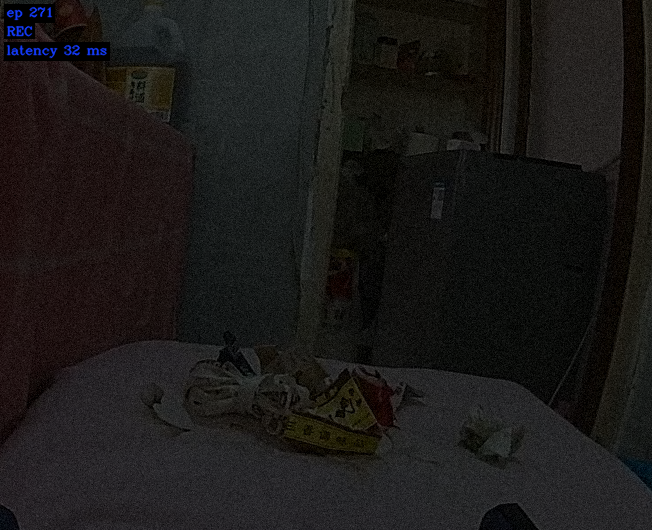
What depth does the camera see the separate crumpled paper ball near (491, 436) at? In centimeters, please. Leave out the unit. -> 35.2
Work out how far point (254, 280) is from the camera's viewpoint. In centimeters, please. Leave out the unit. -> 95.1
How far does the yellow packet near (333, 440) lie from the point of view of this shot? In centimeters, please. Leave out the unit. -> 32.9
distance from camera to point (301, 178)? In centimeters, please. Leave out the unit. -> 94.5
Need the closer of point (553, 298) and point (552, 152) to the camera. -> point (553, 298)
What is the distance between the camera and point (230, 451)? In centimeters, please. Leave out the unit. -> 31.0
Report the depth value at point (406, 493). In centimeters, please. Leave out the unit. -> 28.9
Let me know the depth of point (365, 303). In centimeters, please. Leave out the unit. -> 194.6
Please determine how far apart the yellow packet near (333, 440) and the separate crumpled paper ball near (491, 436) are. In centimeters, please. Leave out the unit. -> 11.4
